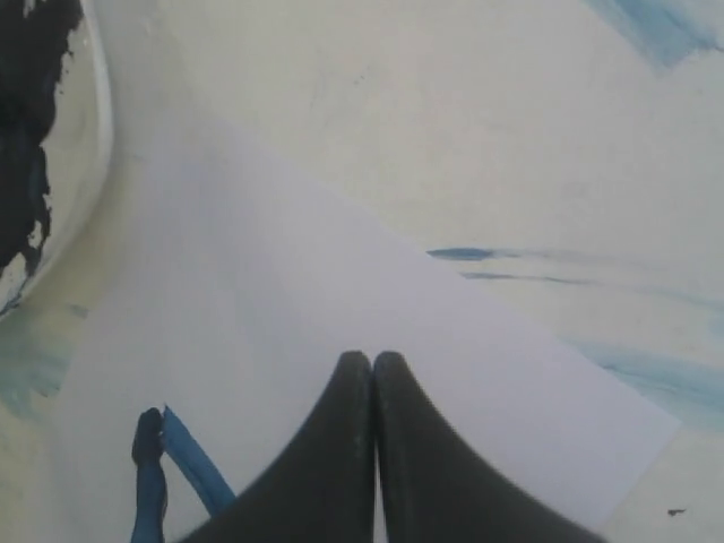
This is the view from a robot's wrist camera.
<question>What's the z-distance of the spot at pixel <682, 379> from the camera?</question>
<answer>~0.133 m</answer>
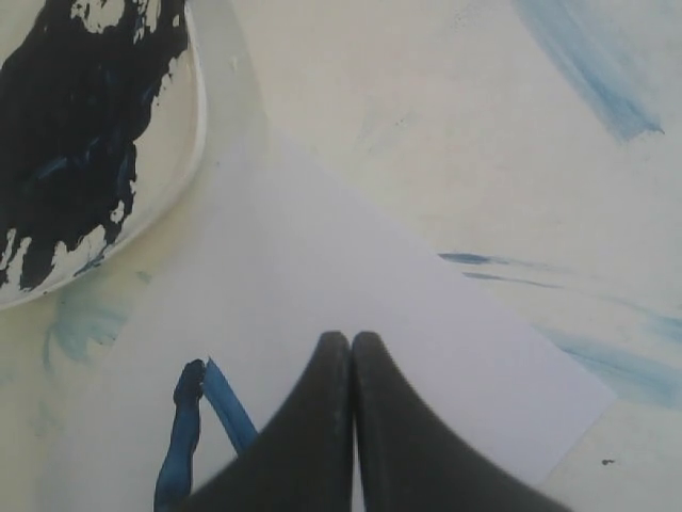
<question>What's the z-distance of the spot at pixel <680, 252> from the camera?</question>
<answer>~0.173 m</answer>
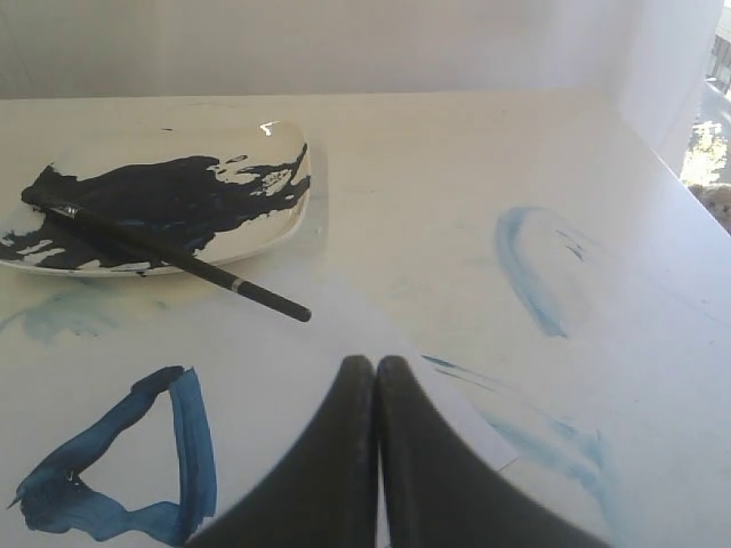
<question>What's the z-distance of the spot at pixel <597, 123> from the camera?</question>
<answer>~0.599 m</answer>
